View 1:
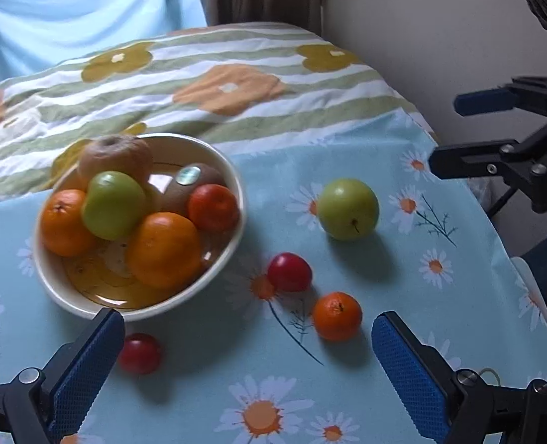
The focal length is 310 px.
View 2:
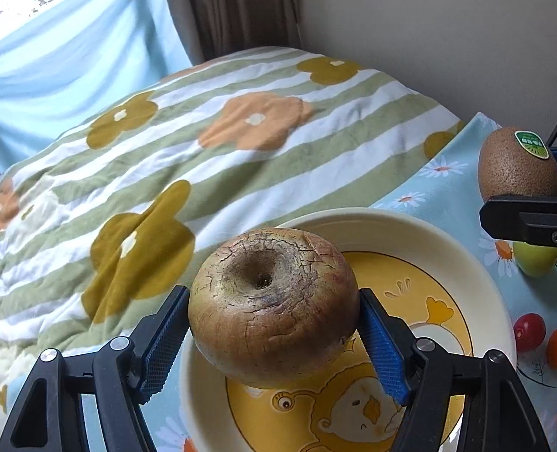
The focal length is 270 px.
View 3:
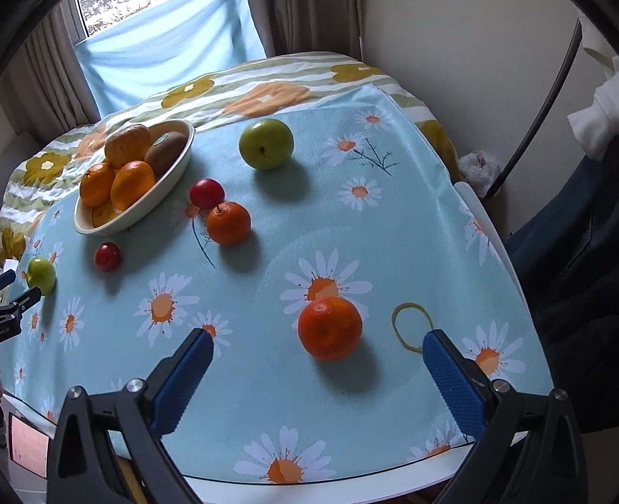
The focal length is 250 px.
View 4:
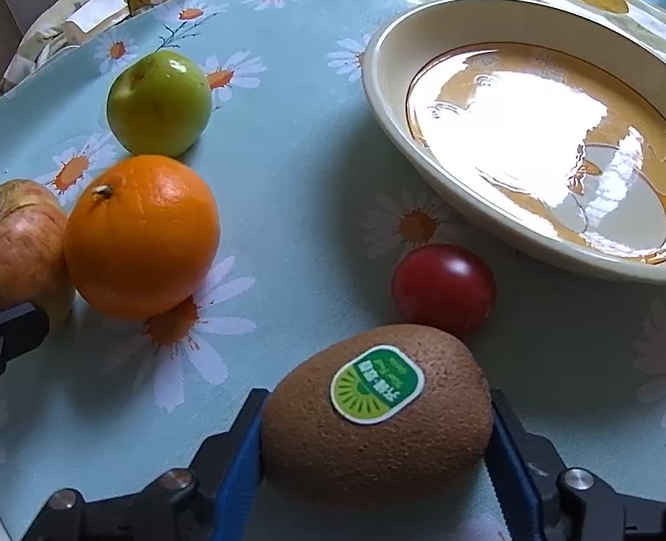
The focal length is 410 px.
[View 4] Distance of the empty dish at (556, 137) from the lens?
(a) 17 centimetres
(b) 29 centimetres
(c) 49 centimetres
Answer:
a
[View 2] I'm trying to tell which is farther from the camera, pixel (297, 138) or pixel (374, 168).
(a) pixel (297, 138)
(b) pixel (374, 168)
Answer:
a
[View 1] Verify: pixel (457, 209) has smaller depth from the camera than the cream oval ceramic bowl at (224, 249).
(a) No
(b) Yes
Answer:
a
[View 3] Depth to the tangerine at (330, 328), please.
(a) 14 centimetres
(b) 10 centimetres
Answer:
a
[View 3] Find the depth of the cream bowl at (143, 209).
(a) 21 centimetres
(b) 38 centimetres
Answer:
a
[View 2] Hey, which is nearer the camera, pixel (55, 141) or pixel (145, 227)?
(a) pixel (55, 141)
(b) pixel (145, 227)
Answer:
b
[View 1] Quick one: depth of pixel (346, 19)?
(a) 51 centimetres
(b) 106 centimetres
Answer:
b
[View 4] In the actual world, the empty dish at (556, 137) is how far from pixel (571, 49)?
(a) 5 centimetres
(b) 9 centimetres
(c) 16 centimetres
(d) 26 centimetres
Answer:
b
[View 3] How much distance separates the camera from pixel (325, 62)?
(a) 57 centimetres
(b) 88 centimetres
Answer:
b
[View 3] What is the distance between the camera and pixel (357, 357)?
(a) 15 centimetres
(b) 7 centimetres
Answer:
a
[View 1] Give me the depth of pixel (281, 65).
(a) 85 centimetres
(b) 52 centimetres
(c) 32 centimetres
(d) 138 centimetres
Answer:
a
